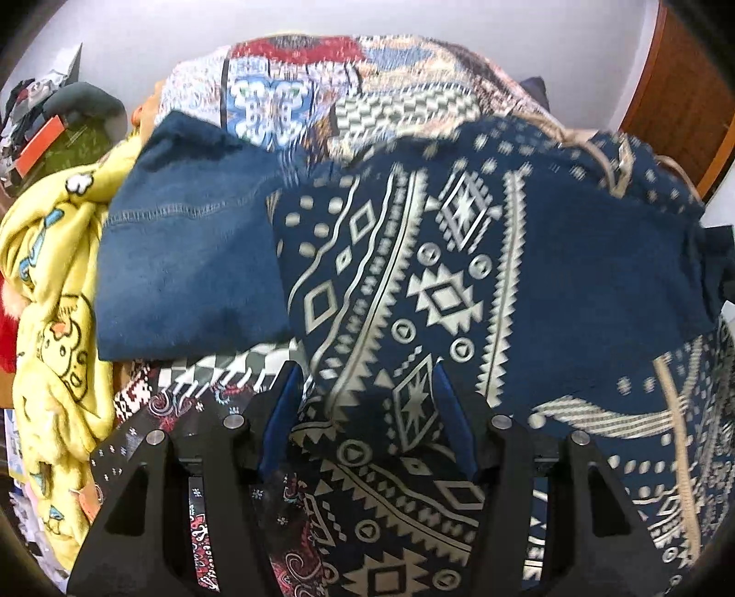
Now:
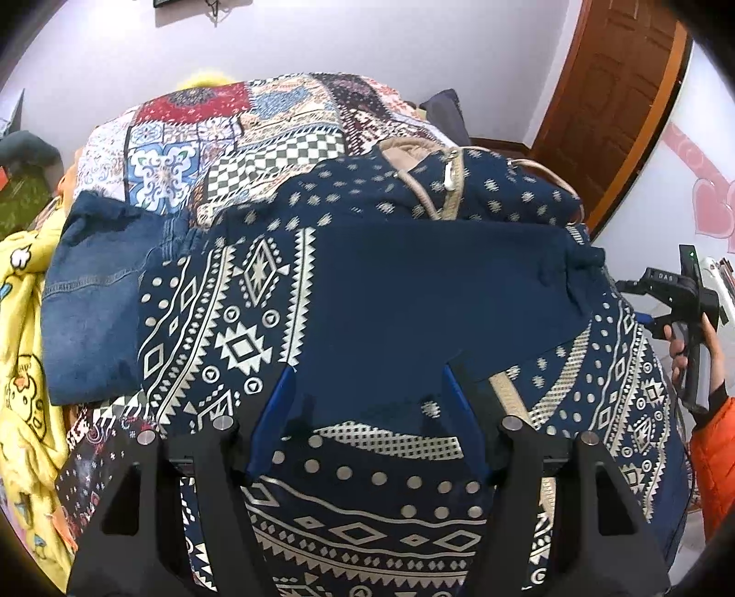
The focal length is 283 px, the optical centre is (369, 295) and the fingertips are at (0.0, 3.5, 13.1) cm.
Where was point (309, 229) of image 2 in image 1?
[518, 173]
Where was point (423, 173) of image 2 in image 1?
[603, 148]
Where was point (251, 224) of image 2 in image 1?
[430, 159]
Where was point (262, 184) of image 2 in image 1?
[412, 127]
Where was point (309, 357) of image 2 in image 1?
[525, 319]
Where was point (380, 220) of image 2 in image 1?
[576, 183]
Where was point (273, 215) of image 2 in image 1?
[456, 154]
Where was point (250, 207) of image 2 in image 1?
[429, 141]
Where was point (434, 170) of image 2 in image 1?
[610, 148]
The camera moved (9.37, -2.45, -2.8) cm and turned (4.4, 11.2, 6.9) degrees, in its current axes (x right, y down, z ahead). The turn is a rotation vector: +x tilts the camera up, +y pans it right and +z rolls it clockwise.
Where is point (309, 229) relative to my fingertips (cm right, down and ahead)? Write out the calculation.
In image 1: (518, 173)
Lens distortion: too large to triangulate
Depth by eye ≈ 19.5 cm
Right of the camera ≈ -4.2 cm
Down from the camera ≈ -4.7 cm
Offset = (right, down, depth) - fingertips = (-4.2, -4.7, 19.5) - (0.0, 3.5, 13.1) = (-4.2, -8.2, 6.4) cm
Between the fingers? no
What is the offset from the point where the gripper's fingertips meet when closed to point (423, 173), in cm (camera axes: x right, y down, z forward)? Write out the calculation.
In image 1: (603, 148)
Lens distortion: too large to triangulate
Depth by eye ≈ 20.9 cm
Right of the camera ≈ 4.3 cm
Down from the camera ≈ -9.8 cm
Offset = (right, down, depth) - fingertips = (4.3, -9.8, 20.9) - (0.0, 3.5, 13.1) = (4.3, -13.3, 7.8) cm
Between the fingers? no
